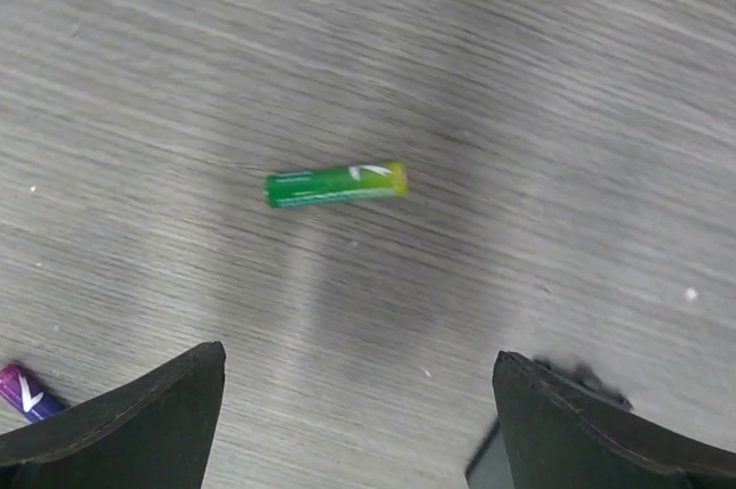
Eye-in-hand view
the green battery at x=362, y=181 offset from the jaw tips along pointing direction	1.8 inches
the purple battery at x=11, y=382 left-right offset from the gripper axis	left by 4.9 inches
